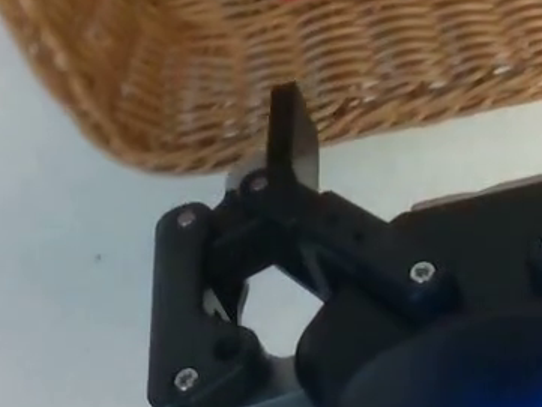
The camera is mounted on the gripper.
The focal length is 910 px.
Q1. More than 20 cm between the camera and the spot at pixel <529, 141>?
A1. Yes

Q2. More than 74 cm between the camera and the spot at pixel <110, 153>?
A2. No

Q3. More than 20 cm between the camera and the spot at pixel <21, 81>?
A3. Yes

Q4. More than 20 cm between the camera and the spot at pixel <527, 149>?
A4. Yes

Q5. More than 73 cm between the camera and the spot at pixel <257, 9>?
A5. No

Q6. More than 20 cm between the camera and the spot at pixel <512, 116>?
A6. Yes

